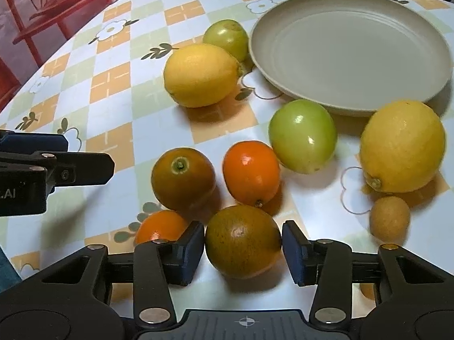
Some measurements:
Once the picture is rotated 180 degrees, which would have the smaller top-origin y pixel value, the green fruit at <302, 130> or the lemon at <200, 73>?

the green fruit

If the green fruit at <302, 130> were shoved to the left across the picture, would it head toward the edge or the middle?

the middle

As a diptych made by cutting this image in two, which panel shows the beige plate at <353, 53>, right or left?

right

If the lemon were pulled directly toward the green fruit at <302, 130>, would it move to the left or right in the image?

right

